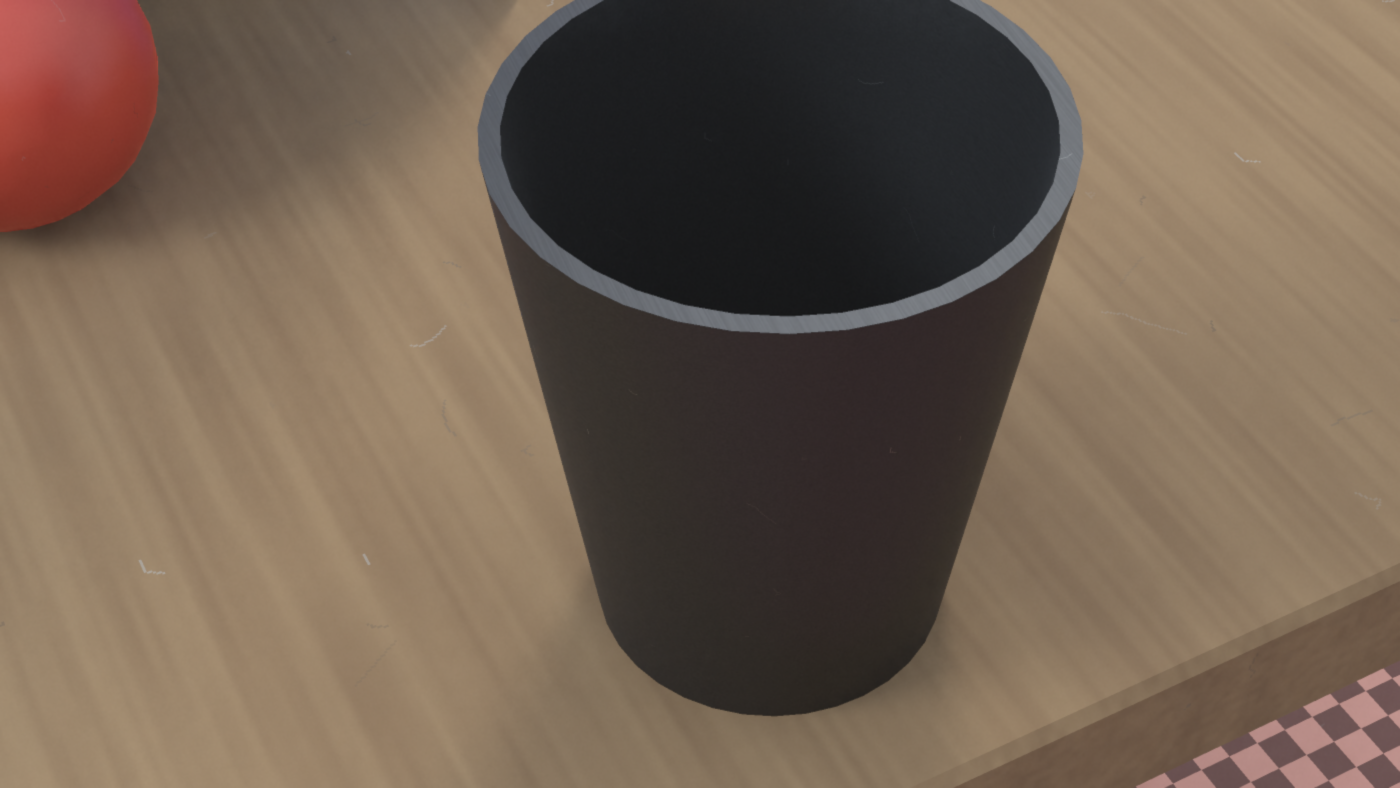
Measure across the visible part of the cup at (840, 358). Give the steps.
Physical size ≈ 6.6 cm
Edges: (533, 358), (1020, 358)
Apparent size = 1020 − 533 = 487 px
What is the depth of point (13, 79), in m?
0.387
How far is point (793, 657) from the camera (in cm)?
32.9
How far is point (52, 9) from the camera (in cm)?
39.1
